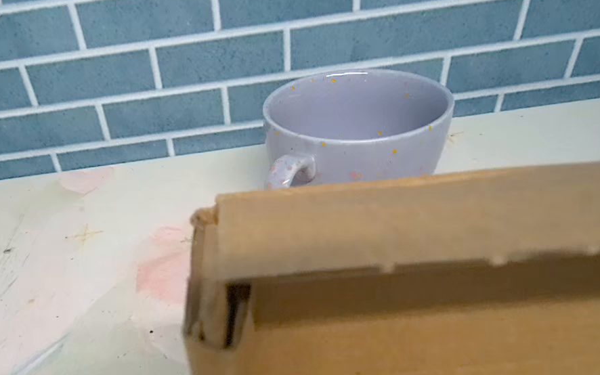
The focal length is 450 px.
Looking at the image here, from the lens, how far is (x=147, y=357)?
0.786 ft

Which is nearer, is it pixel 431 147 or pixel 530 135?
pixel 431 147

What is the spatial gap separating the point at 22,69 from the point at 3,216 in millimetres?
138

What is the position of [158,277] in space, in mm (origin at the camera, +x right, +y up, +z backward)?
(-99, -59, -299)

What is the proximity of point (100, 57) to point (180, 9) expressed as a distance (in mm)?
87

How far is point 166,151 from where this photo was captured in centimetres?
49.2

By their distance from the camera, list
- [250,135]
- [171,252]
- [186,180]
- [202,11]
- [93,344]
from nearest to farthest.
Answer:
[93,344] → [171,252] → [186,180] → [202,11] → [250,135]

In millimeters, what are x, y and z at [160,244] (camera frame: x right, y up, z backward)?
(-106, -41, -332)

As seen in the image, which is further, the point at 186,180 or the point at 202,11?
the point at 202,11

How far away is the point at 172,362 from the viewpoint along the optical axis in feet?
0.774

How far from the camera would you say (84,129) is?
0.466m

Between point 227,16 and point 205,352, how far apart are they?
0.424m

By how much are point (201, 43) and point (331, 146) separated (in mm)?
235

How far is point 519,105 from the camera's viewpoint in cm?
54.9

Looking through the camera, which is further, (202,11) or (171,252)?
(202,11)

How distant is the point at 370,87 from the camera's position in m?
0.372

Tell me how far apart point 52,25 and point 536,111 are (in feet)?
1.509

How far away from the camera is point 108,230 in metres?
0.350

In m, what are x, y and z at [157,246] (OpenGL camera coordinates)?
(-0.108, -0.042, -0.330)

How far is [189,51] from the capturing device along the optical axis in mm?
455

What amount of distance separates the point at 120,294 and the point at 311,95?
0.196 m

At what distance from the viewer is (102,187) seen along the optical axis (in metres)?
0.410

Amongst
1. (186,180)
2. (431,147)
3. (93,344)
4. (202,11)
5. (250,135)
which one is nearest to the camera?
(93,344)
